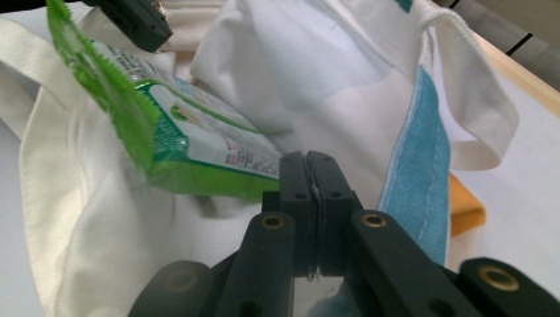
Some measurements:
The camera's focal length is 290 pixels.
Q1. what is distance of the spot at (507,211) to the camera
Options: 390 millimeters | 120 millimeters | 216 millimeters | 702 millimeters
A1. 216 millimeters

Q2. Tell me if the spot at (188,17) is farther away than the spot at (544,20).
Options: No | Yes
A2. No

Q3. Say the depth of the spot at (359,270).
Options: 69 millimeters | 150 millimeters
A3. 69 millimeters

